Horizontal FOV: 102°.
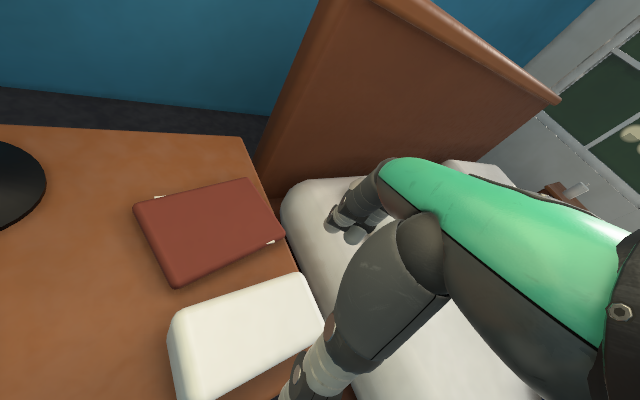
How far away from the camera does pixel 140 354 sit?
0.333m

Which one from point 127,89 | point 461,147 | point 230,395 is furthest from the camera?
point 461,147

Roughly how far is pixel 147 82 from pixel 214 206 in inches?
48.90

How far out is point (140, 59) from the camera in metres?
1.224

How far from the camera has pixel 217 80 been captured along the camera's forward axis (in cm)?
147.4

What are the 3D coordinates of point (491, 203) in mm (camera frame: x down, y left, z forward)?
(1, -52, 79)

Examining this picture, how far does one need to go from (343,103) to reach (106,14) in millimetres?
1041

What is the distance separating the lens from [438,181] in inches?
4.03

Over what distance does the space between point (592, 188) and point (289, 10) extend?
323.7 centimetres

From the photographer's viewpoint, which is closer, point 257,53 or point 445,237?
point 445,237

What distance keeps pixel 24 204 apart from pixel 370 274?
50.1 centimetres

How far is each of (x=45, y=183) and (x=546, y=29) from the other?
3.688m

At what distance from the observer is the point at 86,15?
1.020m

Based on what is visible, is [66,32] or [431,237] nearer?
[431,237]

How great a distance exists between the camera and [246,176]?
0.592m

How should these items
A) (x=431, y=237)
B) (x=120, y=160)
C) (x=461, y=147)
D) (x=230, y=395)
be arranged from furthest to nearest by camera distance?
1. (x=461, y=147)
2. (x=120, y=160)
3. (x=230, y=395)
4. (x=431, y=237)

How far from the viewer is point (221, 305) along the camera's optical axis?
1.014ft

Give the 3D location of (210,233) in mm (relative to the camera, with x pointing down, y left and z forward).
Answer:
(57, 187, 445)

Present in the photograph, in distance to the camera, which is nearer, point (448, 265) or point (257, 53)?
point (448, 265)

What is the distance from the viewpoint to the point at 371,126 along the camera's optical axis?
1051 mm

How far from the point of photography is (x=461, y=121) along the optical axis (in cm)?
139.0

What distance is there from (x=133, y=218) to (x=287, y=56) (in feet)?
4.676

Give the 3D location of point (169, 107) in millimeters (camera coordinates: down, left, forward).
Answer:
(-520, 845, 1461)
